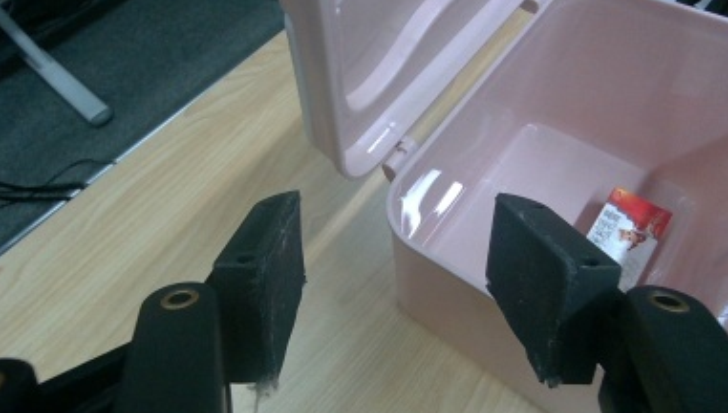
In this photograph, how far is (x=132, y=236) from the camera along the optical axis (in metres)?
0.336

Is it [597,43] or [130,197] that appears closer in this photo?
[597,43]

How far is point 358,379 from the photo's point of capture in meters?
0.270

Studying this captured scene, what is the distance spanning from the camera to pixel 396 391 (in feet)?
0.868

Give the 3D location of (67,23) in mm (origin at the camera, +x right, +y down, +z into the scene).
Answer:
(-1102, -679, 1516)

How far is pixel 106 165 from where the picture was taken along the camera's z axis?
1.160 meters

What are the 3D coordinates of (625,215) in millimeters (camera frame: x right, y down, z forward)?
(181, 6, 287)

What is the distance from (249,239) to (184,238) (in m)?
0.280

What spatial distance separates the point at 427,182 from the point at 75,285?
11.20 inches

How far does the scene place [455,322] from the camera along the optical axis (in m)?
0.228

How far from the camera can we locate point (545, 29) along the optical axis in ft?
0.876

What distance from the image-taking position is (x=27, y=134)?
4.094ft

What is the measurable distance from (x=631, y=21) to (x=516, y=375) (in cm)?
22.6

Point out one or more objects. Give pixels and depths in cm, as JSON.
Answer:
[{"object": "small printed packet", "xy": [629, 230], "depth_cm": 28.2}]

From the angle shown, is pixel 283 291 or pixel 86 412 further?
pixel 283 291

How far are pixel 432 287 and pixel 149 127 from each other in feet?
4.101

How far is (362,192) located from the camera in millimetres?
343

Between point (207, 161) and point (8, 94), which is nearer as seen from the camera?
point (207, 161)
